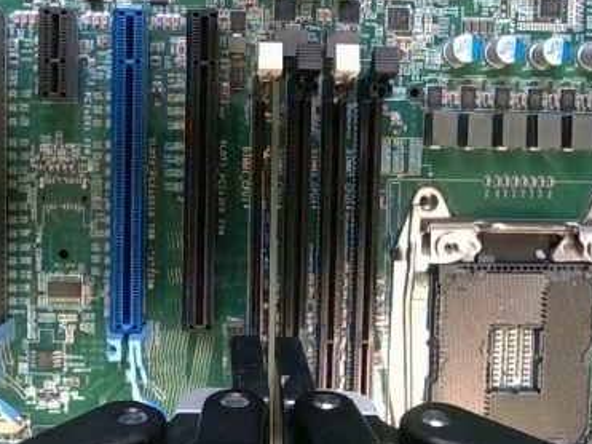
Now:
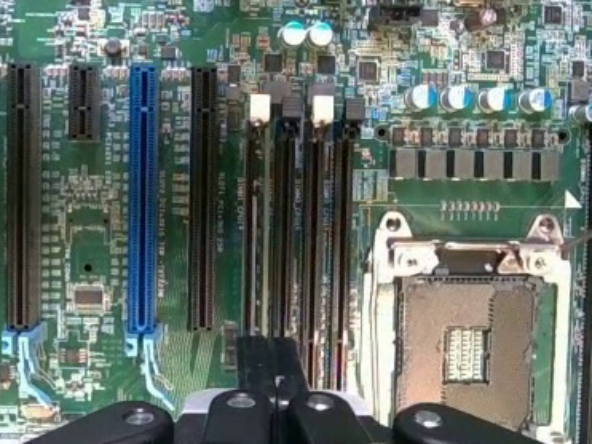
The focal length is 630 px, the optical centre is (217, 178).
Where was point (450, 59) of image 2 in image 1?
[497, 6]
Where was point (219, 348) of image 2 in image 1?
[220, 350]
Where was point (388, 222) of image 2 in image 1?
[422, 200]
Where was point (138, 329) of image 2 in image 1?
[122, 328]
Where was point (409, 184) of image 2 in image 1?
[447, 154]
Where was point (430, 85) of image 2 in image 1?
[473, 35]
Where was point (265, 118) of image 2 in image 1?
[277, 72]
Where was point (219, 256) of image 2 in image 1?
[220, 240]
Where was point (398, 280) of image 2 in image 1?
[434, 269]
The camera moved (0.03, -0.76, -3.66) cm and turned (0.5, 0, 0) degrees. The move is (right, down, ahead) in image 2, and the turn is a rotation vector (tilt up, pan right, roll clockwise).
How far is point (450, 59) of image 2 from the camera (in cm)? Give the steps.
Match in image 1: (497, 6)
Lens distortion: small
With the camera's turn undone = (497, 6) rotated by (-0.5, 0, 0) degrees = (496, 12)
Shift in y = 12 − 59 = -47 px
Pixels from centre = 12 − 178 = -166 px
Depth = (focal length × move down − pixels from centre × move ahead) ÷ shift = (630 × (-0.76) − (-166) × (-3.66)) ÷ (-47) = (-478.8 − 607.56) ÷ (-47) = -1086.36 ÷ (-47) = 23.1 cm
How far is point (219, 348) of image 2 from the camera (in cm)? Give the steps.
Match in image 1: (220, 350)
Lens distortion: small
With the camera's turn undone = (220, 350) rotated by (-0.5, 0, 0) degrees = (220, 356)
Shift in y = 356 − 348 = 8 px, too small to triangulate
Estimated depth ≈ 22.3 cm
